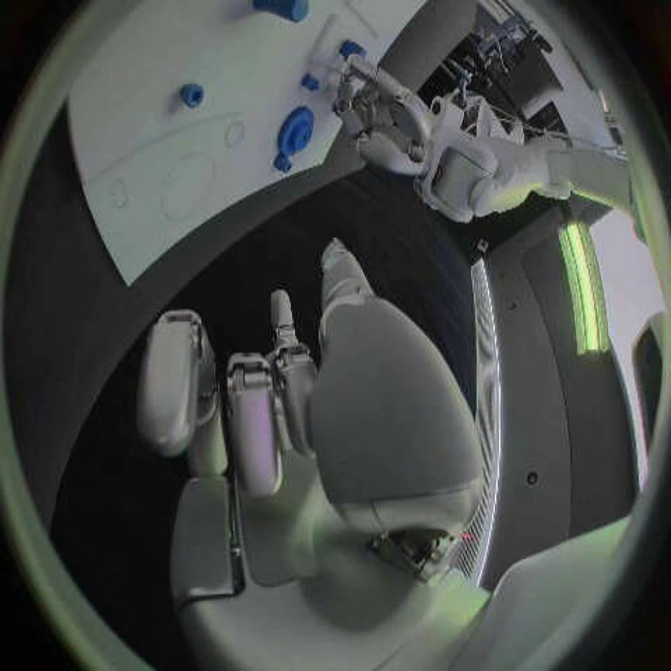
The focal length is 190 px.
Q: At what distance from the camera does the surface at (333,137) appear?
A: Around 0.296 m.
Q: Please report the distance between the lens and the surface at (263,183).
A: Roughly 0.244 m from the viewpoint.
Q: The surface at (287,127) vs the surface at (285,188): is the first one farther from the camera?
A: nope
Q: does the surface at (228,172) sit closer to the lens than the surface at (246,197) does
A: yep
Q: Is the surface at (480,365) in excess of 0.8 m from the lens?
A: yep
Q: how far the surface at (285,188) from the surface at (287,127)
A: My estimate is 0.150 m.
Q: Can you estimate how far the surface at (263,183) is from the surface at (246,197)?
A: Approximately 0.031 m.
